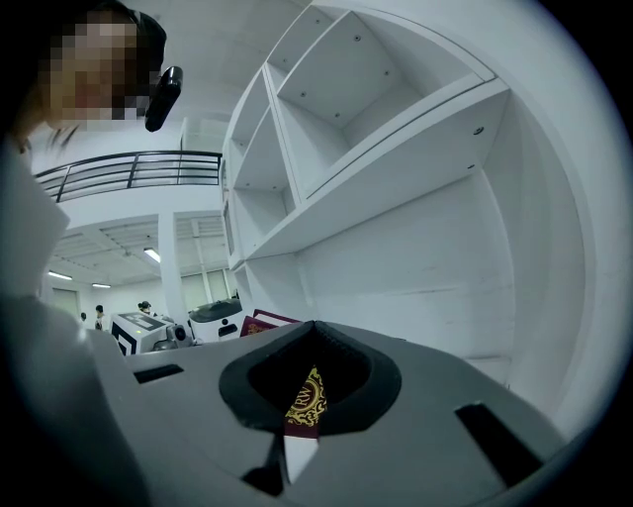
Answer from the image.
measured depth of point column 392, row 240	36.3 centimeters
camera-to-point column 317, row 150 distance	28.7 centimeters
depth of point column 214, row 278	598.7 centimeters
